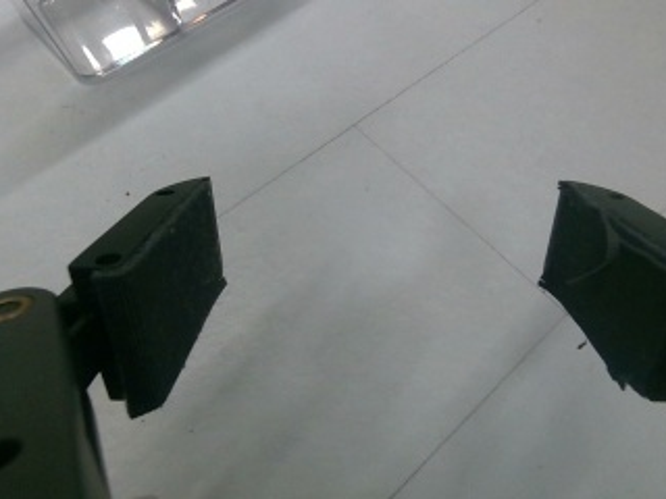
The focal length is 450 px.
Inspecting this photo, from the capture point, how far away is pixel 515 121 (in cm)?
15.6

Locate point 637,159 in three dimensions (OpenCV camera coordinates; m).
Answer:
(0.102, -0.030, 0.146)

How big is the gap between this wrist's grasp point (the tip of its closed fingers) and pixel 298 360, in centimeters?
4.3

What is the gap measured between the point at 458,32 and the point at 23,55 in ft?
0.56

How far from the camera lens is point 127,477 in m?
0.11

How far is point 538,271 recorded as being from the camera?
0.432ft

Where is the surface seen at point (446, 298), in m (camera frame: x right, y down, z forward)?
(0.033, 0.014, 0.130)

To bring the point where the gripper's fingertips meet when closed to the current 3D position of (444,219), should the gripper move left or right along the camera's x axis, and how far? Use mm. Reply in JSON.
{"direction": "right", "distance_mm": 25}

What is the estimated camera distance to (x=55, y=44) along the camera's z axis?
0.18 meters

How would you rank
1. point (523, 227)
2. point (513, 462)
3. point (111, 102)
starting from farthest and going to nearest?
point (111, 102)
point (523, 227)
point (513, 462)

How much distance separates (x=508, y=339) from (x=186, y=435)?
8.9 cm

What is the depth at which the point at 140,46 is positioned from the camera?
0.596 feet

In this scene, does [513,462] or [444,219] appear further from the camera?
[444,219]

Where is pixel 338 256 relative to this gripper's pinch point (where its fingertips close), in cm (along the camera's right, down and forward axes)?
(-0.8, 0.7, 3.0)

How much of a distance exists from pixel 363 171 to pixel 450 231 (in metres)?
0.04

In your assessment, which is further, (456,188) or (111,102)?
(111,102)

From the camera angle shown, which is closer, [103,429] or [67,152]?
[103,429]

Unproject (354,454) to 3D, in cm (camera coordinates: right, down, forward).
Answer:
(0.6, 5.1, 11.2)

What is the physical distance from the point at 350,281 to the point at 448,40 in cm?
10.9

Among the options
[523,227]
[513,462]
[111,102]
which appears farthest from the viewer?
[111,102]

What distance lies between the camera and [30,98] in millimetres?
170

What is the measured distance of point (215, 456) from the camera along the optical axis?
0.11m

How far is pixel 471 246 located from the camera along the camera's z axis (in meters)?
0.14

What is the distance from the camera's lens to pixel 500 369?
0.12m

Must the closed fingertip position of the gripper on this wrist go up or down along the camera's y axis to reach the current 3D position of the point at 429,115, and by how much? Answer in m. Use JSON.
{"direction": "up", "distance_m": 0.044}

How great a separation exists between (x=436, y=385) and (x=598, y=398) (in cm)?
4.3

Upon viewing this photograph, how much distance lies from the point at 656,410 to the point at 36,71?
0.23 meters
